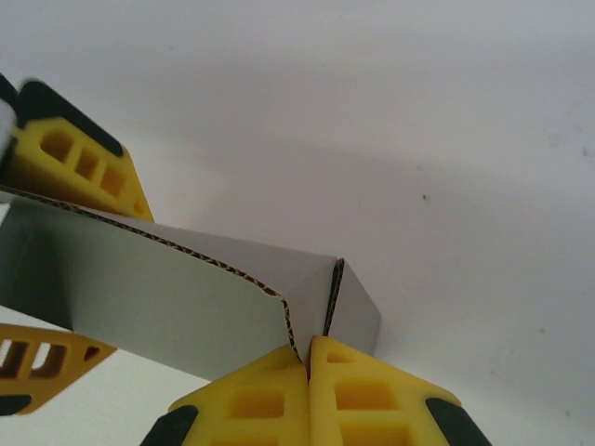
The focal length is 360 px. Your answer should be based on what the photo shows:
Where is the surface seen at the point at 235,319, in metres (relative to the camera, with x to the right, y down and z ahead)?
(-0.018, 0.027, 0.101)

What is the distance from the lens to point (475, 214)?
0.649 feet

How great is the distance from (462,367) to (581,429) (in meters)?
0.049

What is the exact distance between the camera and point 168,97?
31.6 cm

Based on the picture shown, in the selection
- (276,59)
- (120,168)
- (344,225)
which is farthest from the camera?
(276,59)

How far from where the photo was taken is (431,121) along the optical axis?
0.747 ft

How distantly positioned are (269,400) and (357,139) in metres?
0.195

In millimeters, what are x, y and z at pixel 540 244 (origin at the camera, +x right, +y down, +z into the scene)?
(122, 11, 182)

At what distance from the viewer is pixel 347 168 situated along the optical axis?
233 mm

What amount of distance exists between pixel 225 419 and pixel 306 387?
16 millimetres

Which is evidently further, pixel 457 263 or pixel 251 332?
pixel 457 263

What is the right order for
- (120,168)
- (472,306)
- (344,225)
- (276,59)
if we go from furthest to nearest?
(276,59) → (344,225) → (472,306) → (120,168)

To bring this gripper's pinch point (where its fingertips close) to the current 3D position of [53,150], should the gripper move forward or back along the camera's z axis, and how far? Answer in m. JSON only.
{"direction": "forward", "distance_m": 0.033}

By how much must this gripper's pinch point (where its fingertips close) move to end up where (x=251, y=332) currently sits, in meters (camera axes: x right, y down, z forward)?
(-0.014, -0.006, 0.006)

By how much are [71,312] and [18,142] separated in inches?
2.22

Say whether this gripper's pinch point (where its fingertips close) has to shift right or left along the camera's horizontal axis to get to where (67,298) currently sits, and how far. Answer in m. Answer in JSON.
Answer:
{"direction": "left", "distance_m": 0.078}

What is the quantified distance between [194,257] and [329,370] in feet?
0.166

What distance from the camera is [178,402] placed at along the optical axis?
0.221 feet

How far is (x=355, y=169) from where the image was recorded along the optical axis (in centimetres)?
23.1

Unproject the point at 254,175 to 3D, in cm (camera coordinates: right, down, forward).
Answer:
(-3.2, -3.3, 25.4)

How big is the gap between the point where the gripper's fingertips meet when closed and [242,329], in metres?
0.019

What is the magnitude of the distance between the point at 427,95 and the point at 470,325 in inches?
5.75

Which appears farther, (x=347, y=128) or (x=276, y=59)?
(x=276, y=59)

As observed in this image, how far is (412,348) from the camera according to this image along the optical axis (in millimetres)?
182

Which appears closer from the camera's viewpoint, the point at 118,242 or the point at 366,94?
the point at 118,242

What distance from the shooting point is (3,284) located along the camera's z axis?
0.407ft

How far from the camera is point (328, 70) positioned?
0.886 feet
